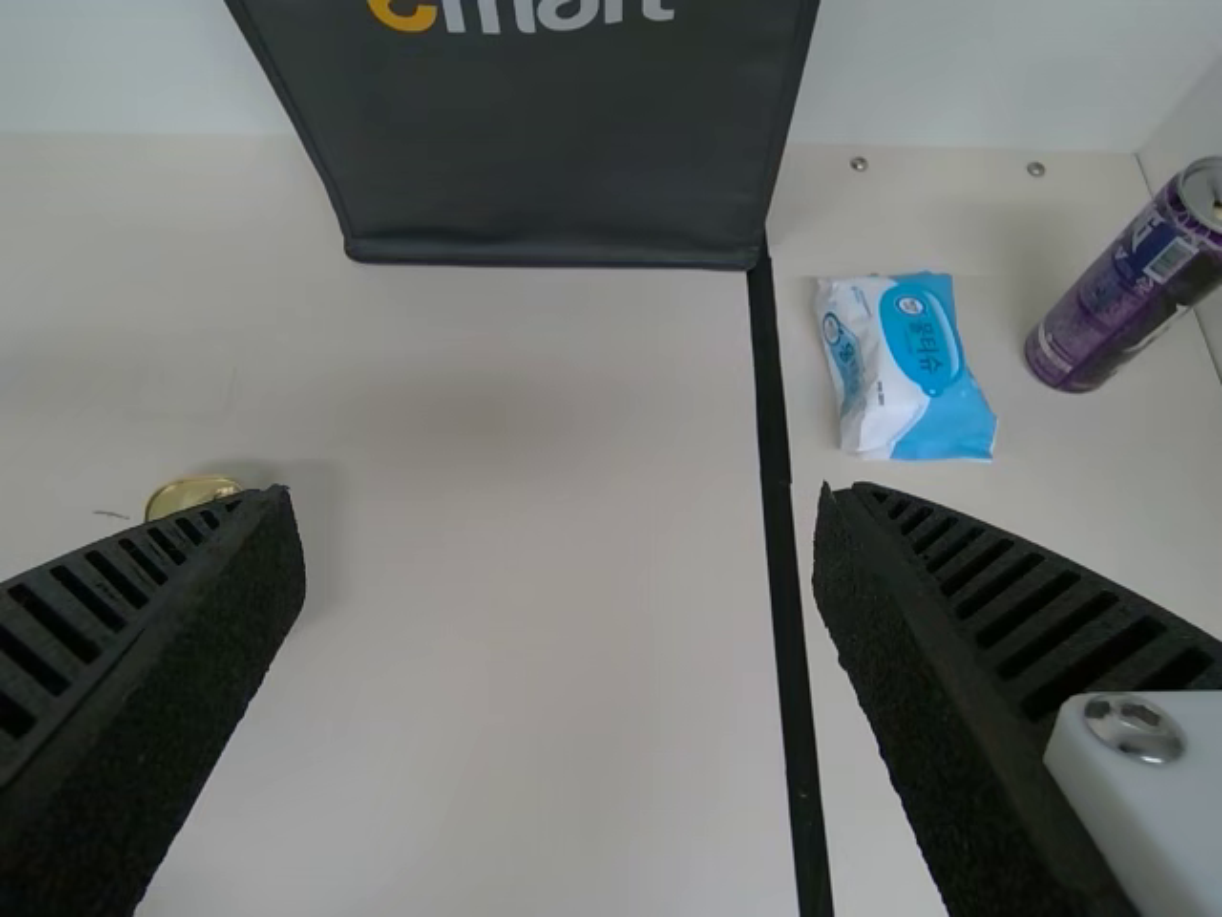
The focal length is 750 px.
Query: If you ran np.flipud on the photo, which side would the black strip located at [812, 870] appear on, right or left?
Result: right
Query: If the black strip were pushed directly away from the centre of the photo, which way would it move in the image, left or right?
Result: right
Query: Seen through the back of a slide of this image, which side holds the wipes pack, left or right?
Result: left
